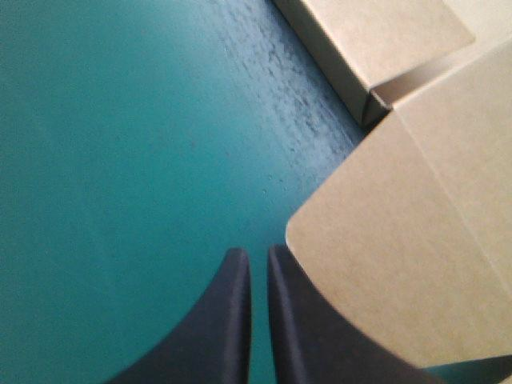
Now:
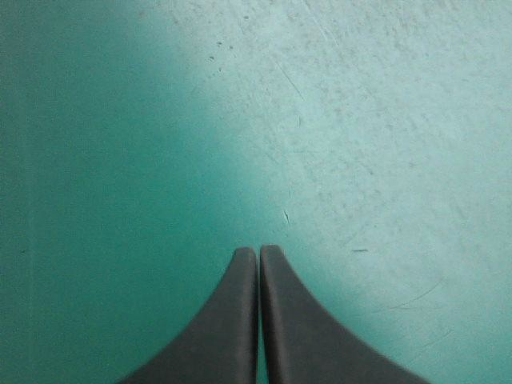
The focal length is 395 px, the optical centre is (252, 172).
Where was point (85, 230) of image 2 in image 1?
hidden
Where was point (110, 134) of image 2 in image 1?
[182, 265]
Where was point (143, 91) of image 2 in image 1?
[206, 224]
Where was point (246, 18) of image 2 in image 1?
[293, 152]
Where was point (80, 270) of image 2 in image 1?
out of view
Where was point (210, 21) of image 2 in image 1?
[259, 154]
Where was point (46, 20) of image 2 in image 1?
[108, 151]
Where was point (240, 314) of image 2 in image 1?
on the gripper
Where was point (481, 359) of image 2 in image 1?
out of view
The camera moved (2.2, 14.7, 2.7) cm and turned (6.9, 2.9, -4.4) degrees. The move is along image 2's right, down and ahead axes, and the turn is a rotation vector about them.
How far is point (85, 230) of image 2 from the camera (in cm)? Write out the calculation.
Match in image 1: hidden, so can't triangulate
Depth by eye: about 28.7 cm
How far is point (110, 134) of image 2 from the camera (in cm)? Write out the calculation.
Match in image 1: (182, 265)
Lens distortion: small
Corrected for the turn = (182, 265) rotated by (-6.9, -2.9, 4.4) degrees = (149, 311)
Shift in y = 311 - 134 = 177 px
Pixels from centre = 311 - 172 = 139 px
Depth = (focal length * move down - pixels from centre * move ahead) / shift = (395 * 14.7 - 139 * 2.7) / 177 = (5806.5 - 375.3) / 177 = 5431.2 / 177 = 30.7 cm
